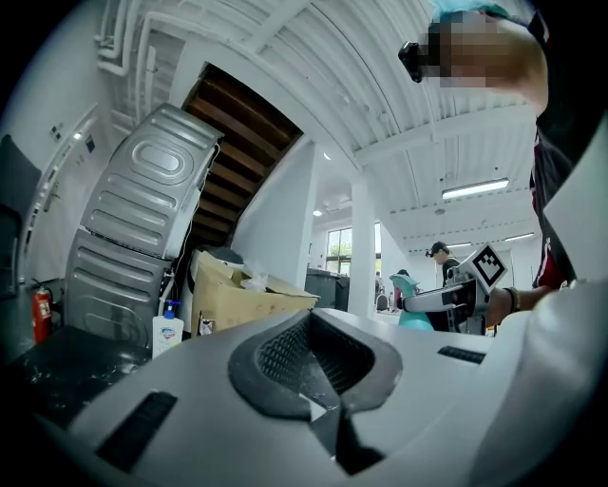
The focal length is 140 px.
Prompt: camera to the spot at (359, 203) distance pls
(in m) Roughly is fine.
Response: 1.9 m

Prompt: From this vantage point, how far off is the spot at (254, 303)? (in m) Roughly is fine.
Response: 0.5 m

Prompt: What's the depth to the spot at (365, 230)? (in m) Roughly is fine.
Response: 1.7 m

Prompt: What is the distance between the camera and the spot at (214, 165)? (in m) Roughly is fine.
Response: 1.5 m

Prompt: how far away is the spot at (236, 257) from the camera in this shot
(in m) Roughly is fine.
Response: 1.5 m

